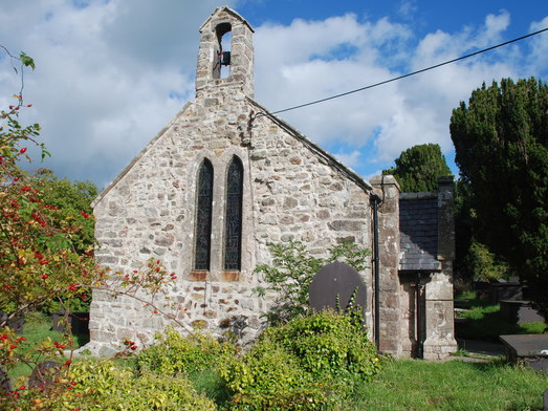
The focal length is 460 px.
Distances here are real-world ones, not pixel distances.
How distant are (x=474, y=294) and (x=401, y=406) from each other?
23588 millimetres

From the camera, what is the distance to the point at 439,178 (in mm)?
11951

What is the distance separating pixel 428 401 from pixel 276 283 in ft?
13.9

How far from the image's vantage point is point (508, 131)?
39.3 ft

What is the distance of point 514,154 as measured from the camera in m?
11.6

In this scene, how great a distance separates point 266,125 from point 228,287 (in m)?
3.90

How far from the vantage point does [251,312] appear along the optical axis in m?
10.3

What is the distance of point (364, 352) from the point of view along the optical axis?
6935 millimetres

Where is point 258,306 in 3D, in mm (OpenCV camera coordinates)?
(-348, 2248, 10265)

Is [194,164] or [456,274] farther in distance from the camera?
[456,274]

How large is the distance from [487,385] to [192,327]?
20.6ft

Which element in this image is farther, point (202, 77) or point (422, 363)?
point (202, 77)

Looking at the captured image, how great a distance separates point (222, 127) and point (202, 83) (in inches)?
53.7

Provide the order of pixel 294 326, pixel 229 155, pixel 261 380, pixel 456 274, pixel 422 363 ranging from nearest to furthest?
pixel 261 380 < pixel 294 326 < pixel 422 363 < pixel 229 155 < pixel 456 274

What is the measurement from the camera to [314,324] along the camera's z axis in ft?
23.6

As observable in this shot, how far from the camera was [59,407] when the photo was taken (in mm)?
3554

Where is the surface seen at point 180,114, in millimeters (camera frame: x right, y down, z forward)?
(-2373, -2308, 11792)

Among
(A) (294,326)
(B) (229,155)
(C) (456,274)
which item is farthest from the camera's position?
(C) (456,274)

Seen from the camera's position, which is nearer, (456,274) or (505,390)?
(505,390)

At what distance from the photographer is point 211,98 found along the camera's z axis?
38.2 ft

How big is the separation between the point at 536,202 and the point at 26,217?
1112 centimetres

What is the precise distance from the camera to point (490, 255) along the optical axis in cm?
2468

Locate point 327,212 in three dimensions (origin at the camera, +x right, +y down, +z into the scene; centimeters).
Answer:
(118, 15, 1015)
